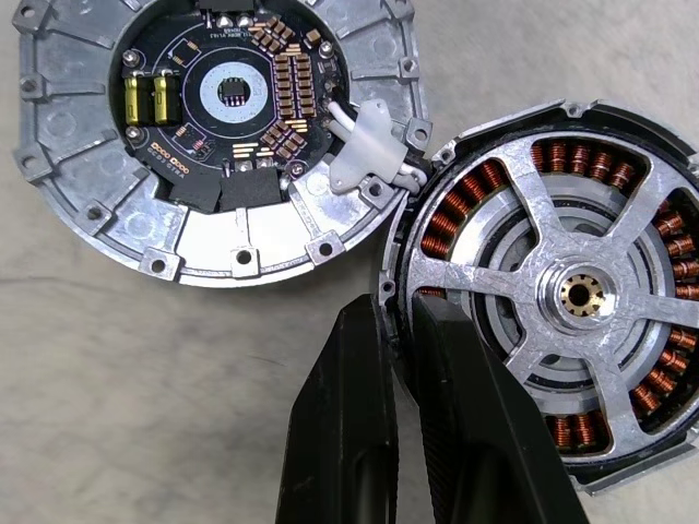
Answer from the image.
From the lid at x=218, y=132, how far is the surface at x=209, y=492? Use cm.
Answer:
8.9 cm
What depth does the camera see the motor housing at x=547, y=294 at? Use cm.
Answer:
9.8 cm
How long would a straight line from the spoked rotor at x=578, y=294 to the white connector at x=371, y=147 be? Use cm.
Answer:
5.9 cm
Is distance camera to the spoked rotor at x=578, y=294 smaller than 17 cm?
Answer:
yes
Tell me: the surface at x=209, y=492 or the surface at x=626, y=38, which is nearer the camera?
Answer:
the surface at x=209, y=492
